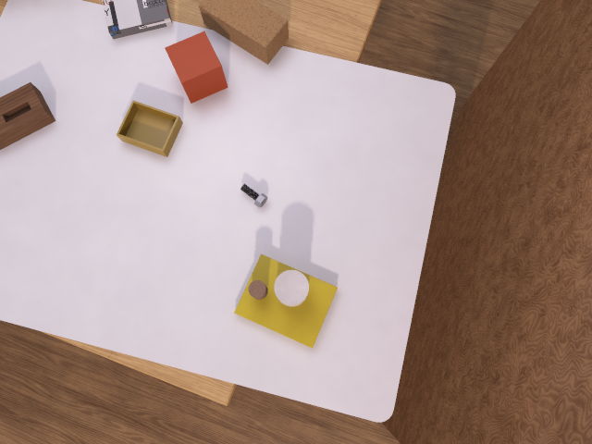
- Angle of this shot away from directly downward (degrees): 13
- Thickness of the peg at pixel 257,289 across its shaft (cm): 2.0
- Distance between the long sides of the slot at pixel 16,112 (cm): 1.3
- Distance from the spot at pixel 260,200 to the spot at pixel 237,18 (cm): 24.5
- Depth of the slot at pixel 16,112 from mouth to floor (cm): 1.1
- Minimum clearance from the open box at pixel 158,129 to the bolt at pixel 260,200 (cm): 10.9
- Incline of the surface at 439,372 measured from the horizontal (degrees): 90
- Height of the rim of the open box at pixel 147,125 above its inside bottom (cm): 1.8
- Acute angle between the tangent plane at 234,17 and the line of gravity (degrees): 90
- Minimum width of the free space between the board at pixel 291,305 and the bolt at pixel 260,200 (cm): 6.0
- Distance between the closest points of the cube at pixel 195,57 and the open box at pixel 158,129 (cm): 3.0
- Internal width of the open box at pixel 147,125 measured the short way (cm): 4.7
